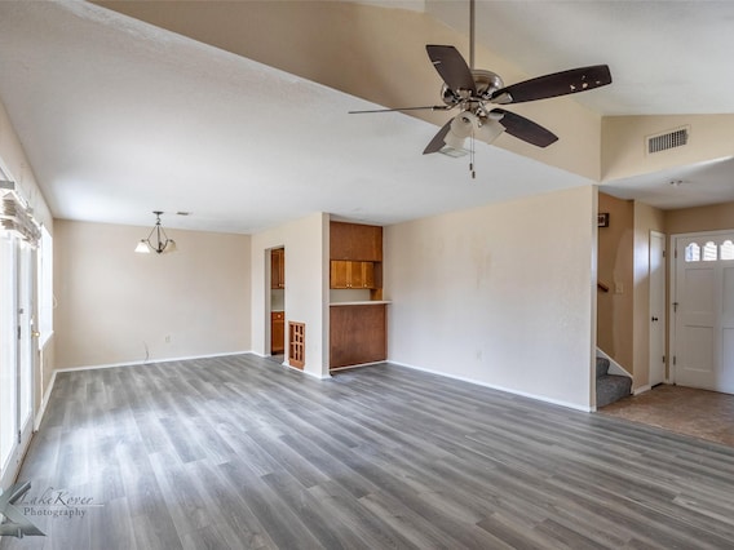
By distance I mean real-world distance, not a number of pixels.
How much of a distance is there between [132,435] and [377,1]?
3.98 m

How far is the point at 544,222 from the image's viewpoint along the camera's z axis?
4.45 metres

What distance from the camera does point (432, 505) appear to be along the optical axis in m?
2.34

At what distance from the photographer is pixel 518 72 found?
317cm

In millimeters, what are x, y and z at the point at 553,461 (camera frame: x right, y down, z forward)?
(1430, 1425, 2883)

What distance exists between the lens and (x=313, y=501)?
2.43 meters

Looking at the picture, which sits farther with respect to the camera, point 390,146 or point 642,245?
point 642,245

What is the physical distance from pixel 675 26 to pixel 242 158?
3.12 metres

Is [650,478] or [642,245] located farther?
[642,245]

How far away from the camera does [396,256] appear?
671cm

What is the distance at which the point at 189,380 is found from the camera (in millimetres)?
5620

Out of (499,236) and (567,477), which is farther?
(499,236)

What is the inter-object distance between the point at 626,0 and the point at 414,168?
1.87 m

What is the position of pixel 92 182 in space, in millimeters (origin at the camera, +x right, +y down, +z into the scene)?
(-2824, -954, 4107)

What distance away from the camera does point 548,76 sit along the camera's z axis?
5.86 feet

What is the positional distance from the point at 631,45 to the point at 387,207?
3259 mm

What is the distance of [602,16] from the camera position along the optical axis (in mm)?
2283

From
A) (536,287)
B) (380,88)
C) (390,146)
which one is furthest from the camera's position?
(536,287)

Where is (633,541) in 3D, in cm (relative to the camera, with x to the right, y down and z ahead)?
(140, 140, 196)

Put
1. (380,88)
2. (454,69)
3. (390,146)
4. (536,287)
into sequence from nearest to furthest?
1. (454,69)
2. (380,88)
3. (390,146)
4. (536,287)

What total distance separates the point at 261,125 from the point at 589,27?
2243 mm

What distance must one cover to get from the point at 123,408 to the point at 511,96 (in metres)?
4.80

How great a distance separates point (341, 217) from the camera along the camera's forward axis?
6.17 meters
